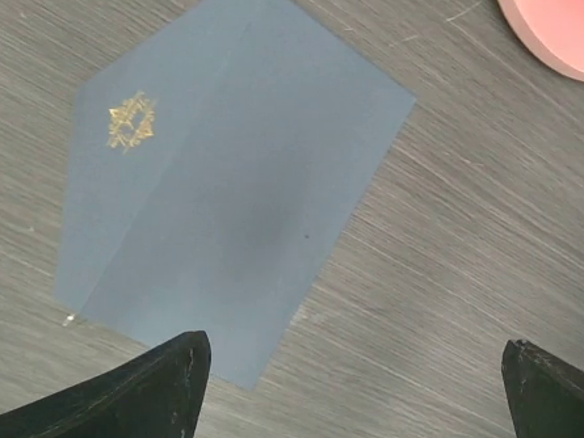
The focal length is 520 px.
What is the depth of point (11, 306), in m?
0.283
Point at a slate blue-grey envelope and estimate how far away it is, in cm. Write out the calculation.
Pixel: (231, 142)
Opposite edges: (115, 328), (298, 6)
Size in pixels = √((298 - 115)² + (328 - 6)²) = 370 px
True size ≈ 21.9 cm
Distance from the camera = focal length · true size / size in pixels = 520 · 21.9 / 370 = 30.8 cm
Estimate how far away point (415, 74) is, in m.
0.331
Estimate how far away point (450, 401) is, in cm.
37.6
